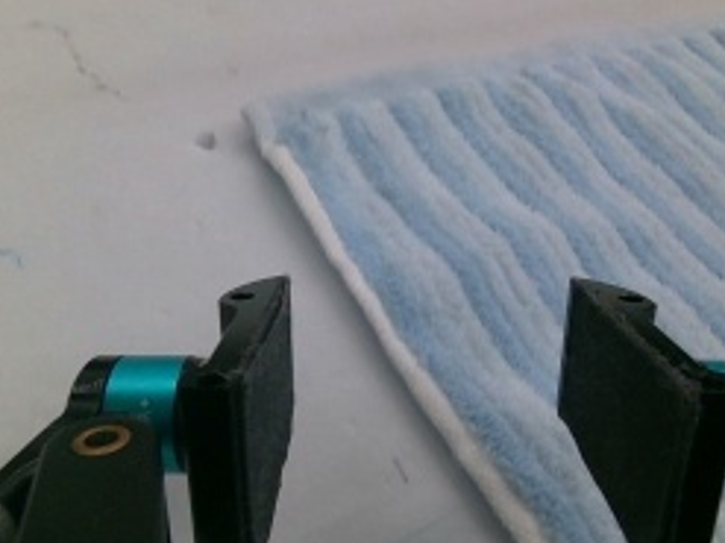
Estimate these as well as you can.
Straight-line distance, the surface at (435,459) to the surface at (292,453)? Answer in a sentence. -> Between the surface at (435,459) and the surface at (292,453), the distance is 2.9 centimetres.
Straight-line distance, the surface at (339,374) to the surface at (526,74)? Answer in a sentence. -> Between the surface at (339,374) and the surface at (526,74), the distance is 14.3 centimetres.
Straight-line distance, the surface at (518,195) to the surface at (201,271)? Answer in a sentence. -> Between the surface at (518,195) and the surface at (201,271), the distance is 9.3 centimetres.
